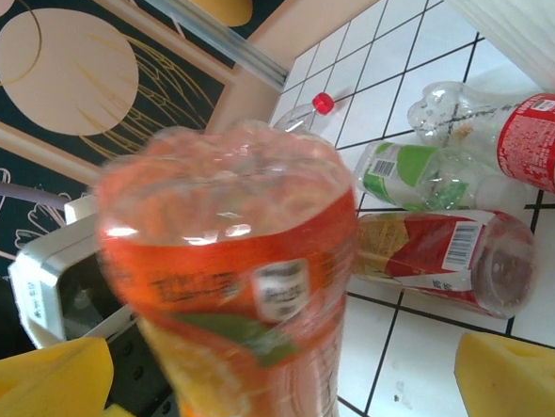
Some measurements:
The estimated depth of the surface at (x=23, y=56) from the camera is 696 mm.
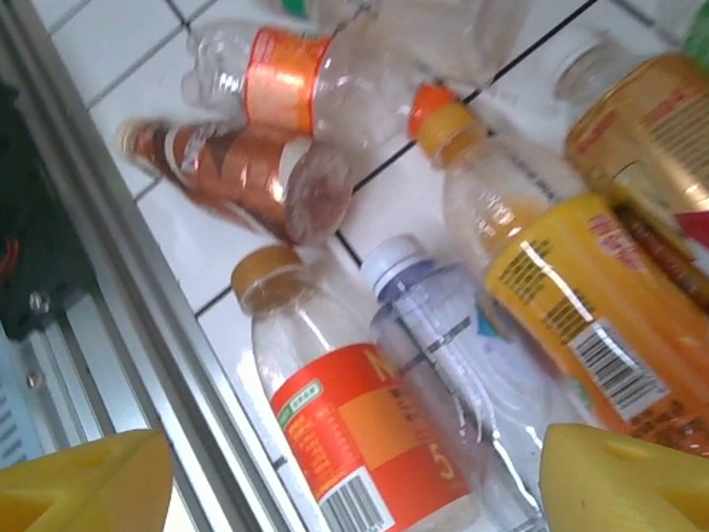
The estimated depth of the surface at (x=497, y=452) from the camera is 263 mm.
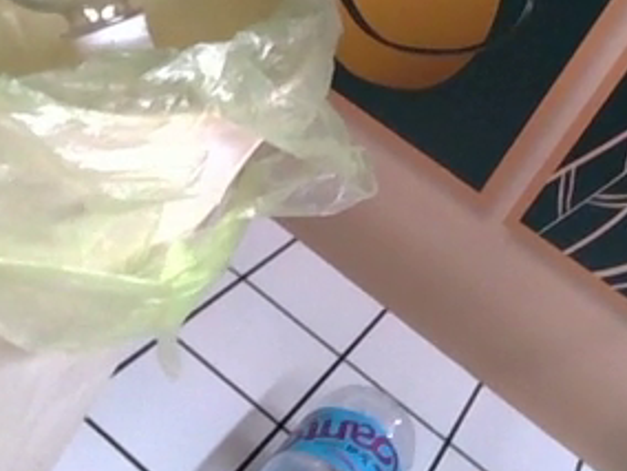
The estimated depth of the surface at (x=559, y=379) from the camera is 787 mm.
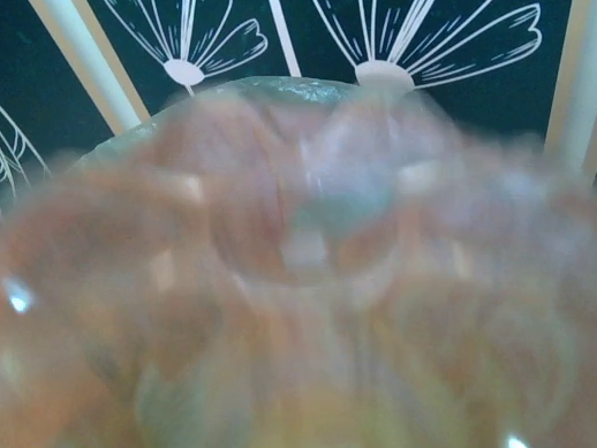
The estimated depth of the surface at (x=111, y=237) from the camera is 230 mm.
